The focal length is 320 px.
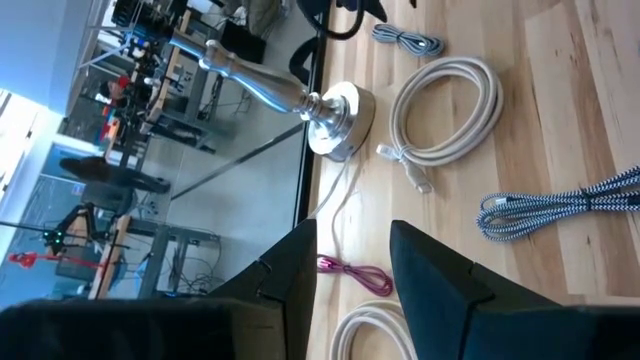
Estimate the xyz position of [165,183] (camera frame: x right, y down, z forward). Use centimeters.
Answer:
(-214.4, 1.5, 440.7)

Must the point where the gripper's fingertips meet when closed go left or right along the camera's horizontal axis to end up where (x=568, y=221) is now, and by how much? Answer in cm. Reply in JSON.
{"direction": "right", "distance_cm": 19.5}

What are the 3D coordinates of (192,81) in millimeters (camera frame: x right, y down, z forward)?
(-1567, -1218, 3889)

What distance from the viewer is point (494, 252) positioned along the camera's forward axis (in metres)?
0.306

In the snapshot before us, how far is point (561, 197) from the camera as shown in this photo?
0.264m

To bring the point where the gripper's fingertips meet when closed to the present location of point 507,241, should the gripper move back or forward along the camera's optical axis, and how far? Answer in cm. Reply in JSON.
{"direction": "forward", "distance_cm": 19.0}

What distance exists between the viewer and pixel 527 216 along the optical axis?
0.933 feet

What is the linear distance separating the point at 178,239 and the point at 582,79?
328.7 centimetres

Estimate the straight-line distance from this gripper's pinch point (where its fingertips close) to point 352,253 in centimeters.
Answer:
35.2

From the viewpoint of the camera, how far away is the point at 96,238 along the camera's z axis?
309.9cm

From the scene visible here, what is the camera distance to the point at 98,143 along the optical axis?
399.6 cm

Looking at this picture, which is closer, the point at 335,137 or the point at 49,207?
the point at 335,137

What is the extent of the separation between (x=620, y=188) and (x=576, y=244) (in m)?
0.052

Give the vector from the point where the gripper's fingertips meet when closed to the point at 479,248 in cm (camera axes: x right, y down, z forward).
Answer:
(14.5, 4.6, 20.9)

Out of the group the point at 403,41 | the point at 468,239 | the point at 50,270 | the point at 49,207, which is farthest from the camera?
the point at 49,207

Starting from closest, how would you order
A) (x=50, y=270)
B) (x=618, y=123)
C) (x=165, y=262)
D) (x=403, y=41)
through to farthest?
(x=618, y=123)
(x=403, y=41)
(x=165, y=262)
(x=50, y=270)

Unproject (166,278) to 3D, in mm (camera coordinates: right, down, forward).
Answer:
(-1420, 876, 2932)

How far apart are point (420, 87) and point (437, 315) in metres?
0.421

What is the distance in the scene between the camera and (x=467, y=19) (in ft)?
1.358

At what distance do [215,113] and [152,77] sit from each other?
817mm

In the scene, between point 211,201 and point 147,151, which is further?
point 147,151

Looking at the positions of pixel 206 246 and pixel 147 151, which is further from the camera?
pixel 147 151

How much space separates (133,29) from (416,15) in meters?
0.392

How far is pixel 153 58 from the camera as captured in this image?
3.767 m

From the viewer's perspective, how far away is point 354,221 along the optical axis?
1.530 ft

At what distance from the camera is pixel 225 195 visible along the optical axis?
3.539 metres

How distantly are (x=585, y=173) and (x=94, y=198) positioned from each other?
4.778 m
